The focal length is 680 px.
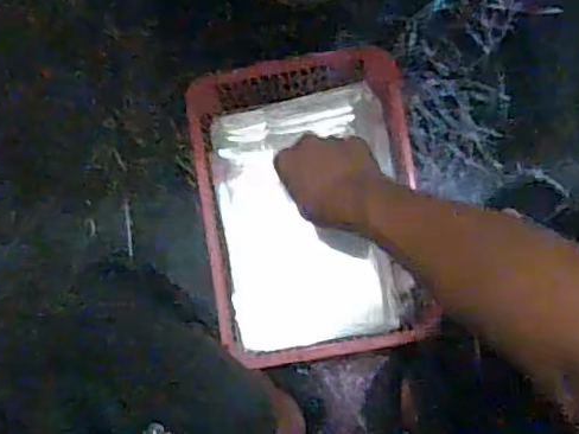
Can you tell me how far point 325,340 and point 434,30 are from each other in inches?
13.28

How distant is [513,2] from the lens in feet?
2.268

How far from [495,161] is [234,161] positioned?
0.261 m

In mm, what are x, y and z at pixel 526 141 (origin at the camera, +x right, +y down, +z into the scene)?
(237, -76, 673)

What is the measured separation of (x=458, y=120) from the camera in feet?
2.267

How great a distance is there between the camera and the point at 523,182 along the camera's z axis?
66.7 cm

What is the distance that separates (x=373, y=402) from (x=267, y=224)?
0.196 meters

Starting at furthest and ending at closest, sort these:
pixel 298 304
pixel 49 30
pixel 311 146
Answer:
pixel 49 30, pixel 298 304, pixel 311 146

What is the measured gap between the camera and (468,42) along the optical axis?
2.281 ft

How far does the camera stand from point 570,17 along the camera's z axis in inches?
26.72

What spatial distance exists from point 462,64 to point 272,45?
197 mm

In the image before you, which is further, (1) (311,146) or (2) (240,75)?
(2) (240,75)

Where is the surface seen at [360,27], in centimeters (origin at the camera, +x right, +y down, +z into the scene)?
(7.2, -19.3, 69.1)

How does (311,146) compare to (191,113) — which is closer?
(311,146)

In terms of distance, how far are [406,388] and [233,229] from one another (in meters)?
0.219

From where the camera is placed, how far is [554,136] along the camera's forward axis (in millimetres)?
665

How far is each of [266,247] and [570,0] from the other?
1.303 feet

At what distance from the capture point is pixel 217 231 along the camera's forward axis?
0.643 metres

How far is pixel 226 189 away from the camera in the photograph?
2.110 feet

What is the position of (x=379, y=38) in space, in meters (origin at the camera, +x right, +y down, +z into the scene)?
(0.092, -0.183, 0.693)

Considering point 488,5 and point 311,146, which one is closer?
point 311,146

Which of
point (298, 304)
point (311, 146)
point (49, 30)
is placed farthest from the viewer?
point (49, 30)

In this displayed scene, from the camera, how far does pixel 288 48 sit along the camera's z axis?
2.221ft
